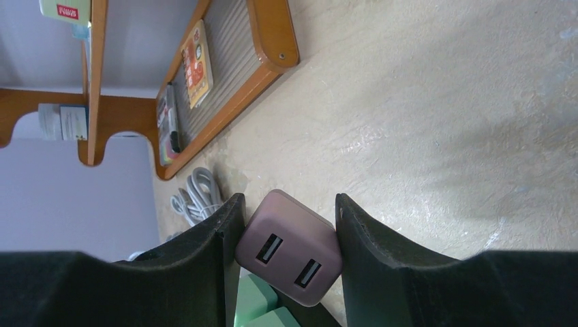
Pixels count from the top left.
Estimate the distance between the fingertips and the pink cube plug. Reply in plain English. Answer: 3.8 centimetres from the fingertips.
